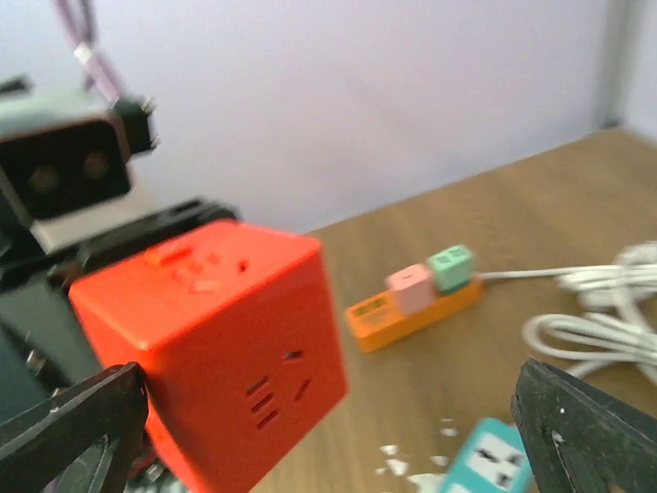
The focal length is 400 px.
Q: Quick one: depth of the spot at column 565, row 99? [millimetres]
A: Around 665 millimeters
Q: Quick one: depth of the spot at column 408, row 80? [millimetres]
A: Around 608 millimeters
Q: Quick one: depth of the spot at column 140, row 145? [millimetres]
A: Around 170 millimeters
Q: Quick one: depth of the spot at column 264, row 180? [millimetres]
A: Around 672 millimeters
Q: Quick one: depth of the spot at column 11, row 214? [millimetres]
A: Around 151 millimeters
